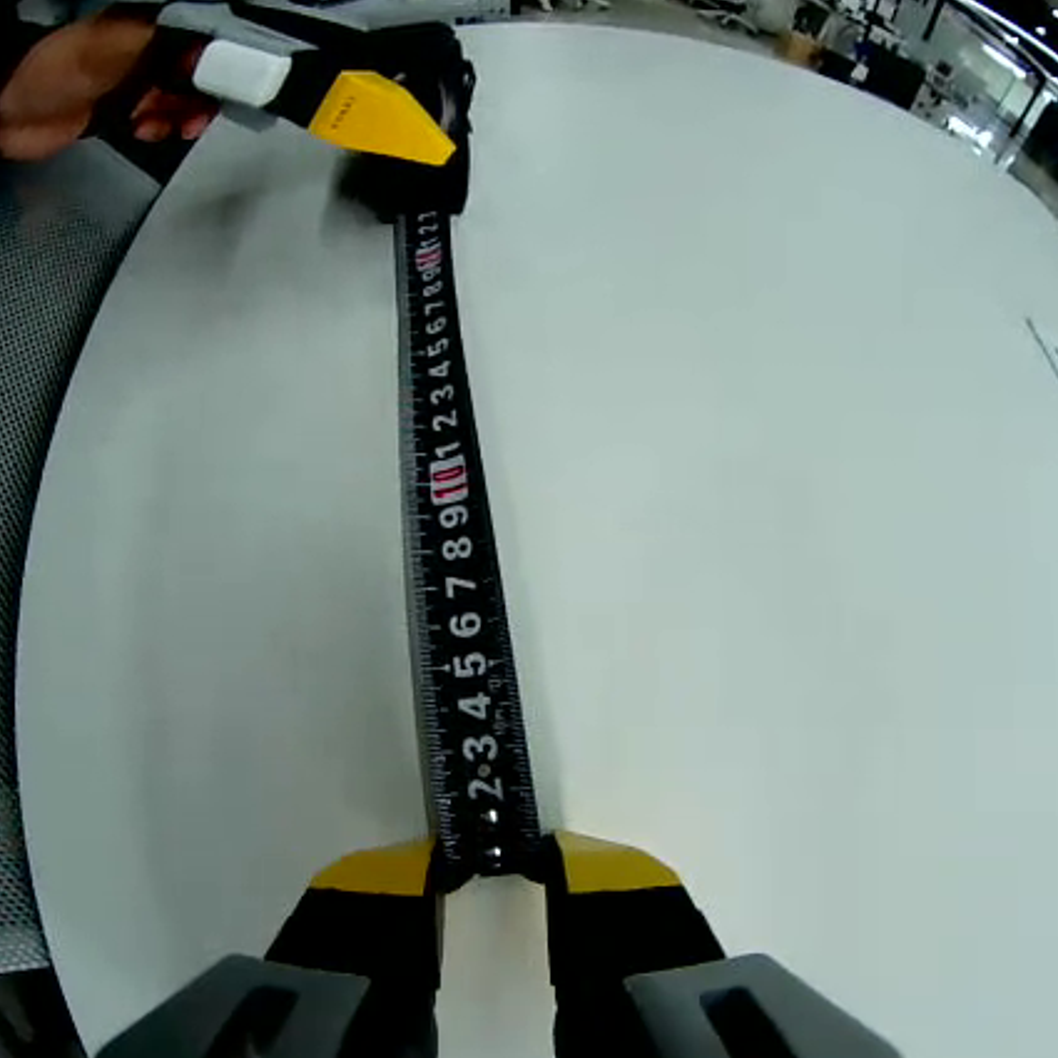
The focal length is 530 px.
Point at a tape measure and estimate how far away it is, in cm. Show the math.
Pixel: (469, 695)
Opposite edges: (407, 553), (494, 540)
Apparent span = sqrt((494 - 407)^2 + (553 - 540)^2) = 88 px
Actual span ≈ 2.2 cm
Depth = focal length * actual span / apparent span = 530 * 2.2 / 88 = 13.2 cm
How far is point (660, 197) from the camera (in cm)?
18.7
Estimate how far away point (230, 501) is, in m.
0.154
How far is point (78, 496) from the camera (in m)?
0.161
